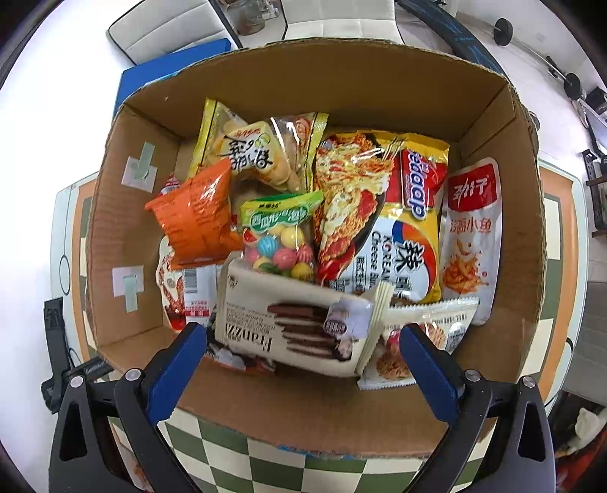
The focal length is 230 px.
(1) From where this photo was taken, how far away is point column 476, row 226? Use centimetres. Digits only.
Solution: 14.0
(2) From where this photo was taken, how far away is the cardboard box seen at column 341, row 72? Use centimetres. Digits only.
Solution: 11.7
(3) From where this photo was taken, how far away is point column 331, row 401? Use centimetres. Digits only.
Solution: 15.7
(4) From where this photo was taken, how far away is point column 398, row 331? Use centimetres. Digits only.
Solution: 13.7
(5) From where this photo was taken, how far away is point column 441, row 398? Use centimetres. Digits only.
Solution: 6.5
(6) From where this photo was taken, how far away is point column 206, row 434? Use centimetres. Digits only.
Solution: 24.2
